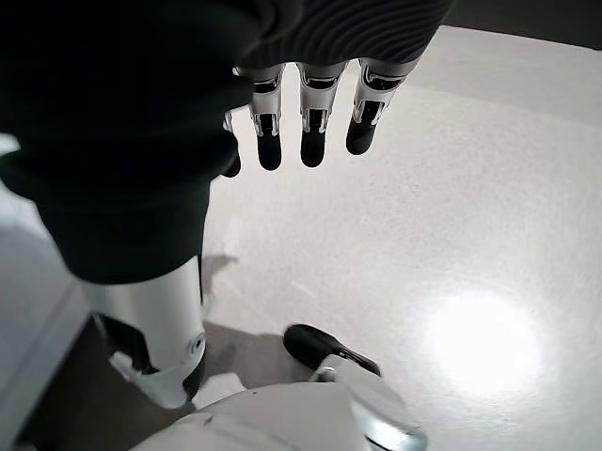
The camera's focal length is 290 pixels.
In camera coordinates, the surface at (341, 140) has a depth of 75.4 cm.
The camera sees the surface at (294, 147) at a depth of 77.7 cm.
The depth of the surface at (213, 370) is 64.6 cm.
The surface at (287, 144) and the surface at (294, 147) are 2.6 cm apart.
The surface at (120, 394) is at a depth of 65.9 cm.
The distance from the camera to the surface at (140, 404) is 64.7 cm.
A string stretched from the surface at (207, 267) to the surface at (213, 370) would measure 23.3 cm.
